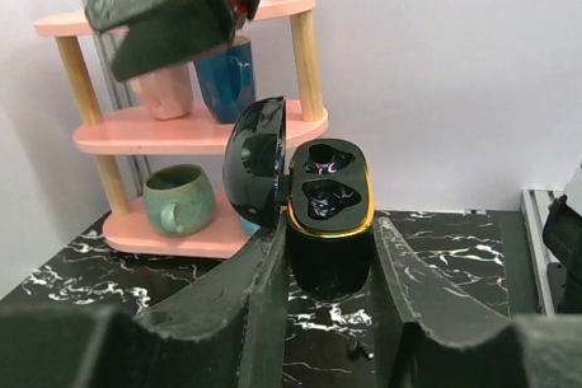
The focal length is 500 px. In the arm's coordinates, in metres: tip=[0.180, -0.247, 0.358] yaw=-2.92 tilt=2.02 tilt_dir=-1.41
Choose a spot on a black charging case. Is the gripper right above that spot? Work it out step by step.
Black charging case: pixel (331, 197)
Spot straight below the gripper: (328, 230)
Error right in the image ≈ 0.003 m
Error up in the image ≈ -0.010 m (measured in the arm's xy plane; from this camera angle, the point appears above the landing spot)
Image right, in the arm's axes = (cos(yaw), sin(yaw)) = (cos(-2.92), sin(-2.92)) = (-0.976, -0.220)
Image up, in the arm's axes = (-sin(yaw), cos(yaw)) = (0.220, -0.976)
Move = error right * image right + error up * image up = 0.003 * (-0.976, -0.220) + (-0.010) * (0.220, -0.976) = (-0.005, 0.009) m
Goal = tip + move = (0.180, -0.247) + (-0.005, 0.009) = (0.175, -0.238) m
Distance to move = sqrt((-0.005)^2 + 0.009^2) = 0.010 m
Lined up (within 0.02 m)? 0.010 < 0.02, so yes
